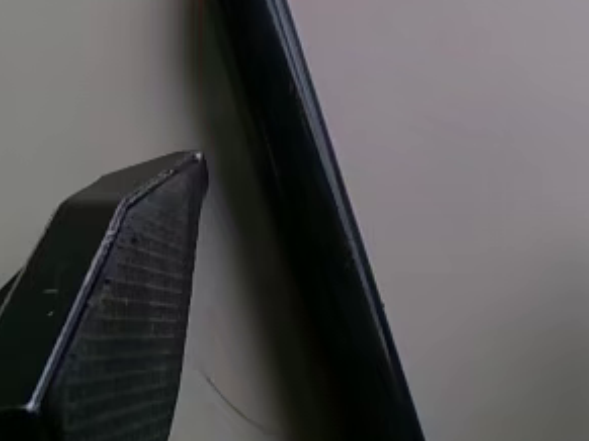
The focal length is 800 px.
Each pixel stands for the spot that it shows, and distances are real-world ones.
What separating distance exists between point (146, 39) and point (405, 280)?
2.00 inches

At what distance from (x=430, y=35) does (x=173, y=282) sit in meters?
0.058

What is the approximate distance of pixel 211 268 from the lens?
10.7 cm

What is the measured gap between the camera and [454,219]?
0.110 m

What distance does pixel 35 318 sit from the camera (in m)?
0.065

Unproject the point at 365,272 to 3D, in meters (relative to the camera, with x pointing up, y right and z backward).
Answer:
(-0.006, 0.009, -0.100)

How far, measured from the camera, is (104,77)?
11.3 cm

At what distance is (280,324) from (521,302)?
0.032 meters

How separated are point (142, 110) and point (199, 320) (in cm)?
3.1

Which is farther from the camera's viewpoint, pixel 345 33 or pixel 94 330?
pixel 345 33

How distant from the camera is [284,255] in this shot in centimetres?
10.5

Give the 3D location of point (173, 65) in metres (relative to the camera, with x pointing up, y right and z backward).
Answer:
(0.022, -0.018, -0.115)

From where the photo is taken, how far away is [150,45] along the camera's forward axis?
0.116m

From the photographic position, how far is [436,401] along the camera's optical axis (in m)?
0.103

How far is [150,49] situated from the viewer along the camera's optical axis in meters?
0.115

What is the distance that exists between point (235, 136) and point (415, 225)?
28 millimetres

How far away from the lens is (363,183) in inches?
4.38

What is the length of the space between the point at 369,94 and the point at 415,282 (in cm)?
2.8

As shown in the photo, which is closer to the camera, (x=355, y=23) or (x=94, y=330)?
(x=94, y=330)

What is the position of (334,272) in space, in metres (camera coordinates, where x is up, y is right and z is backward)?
(-0.006, 0.005, -0.099)
